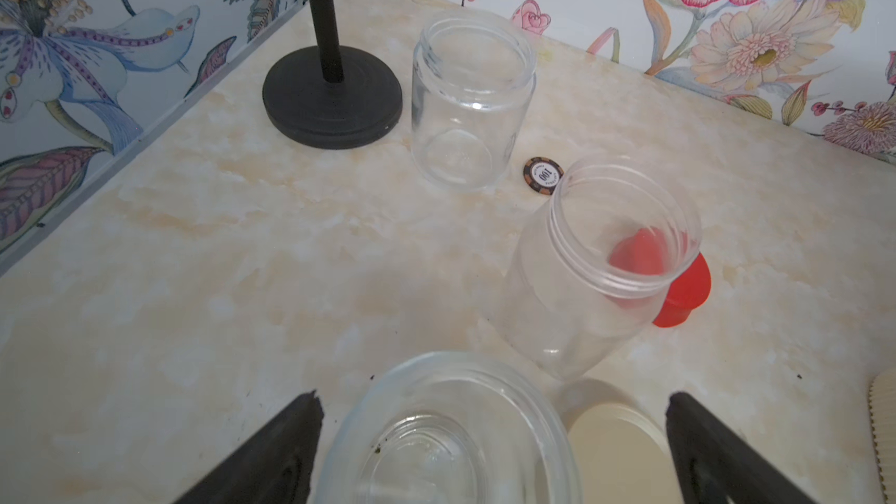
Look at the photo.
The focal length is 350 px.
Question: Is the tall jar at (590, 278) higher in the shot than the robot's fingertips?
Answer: Yes

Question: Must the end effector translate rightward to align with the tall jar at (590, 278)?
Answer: Yes

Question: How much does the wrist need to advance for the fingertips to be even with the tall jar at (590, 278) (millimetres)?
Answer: 49 mm

